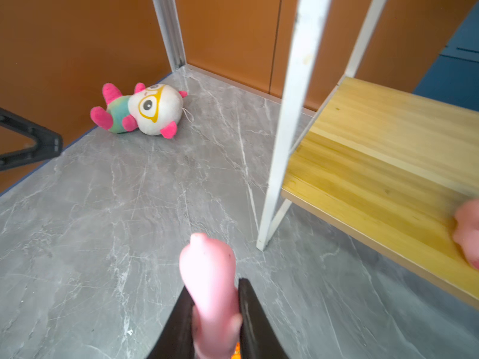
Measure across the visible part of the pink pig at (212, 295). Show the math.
Real span: about 1.8 cm
Edge pixels: (192, 298), (237, 293)
Span in pixels = sqrt((237 - 192)^2 + (298 - 293)^2) = 45 px
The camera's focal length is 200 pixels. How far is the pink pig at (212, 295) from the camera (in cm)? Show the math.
Distance = focal length * real span / span in pixels = 200 * 1.8 / 45 = 8.0 cm
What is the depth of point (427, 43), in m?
0.313
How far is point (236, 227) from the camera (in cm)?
33.6
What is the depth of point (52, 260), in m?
0.334
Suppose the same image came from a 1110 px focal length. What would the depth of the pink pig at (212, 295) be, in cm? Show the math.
Distance = focal length * real span / span in pixels = 1110 * 1.8 / 45 = 44.4 cm
